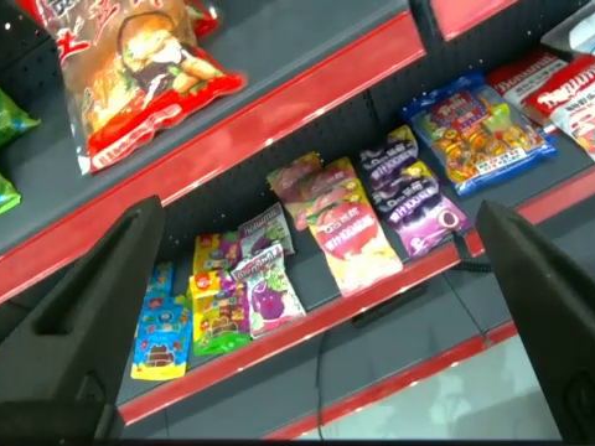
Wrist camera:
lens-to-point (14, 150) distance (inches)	20.8
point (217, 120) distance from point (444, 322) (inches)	31.8
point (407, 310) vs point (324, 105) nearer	point (324, 105)
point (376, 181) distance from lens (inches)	29.9
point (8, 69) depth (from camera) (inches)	21.9
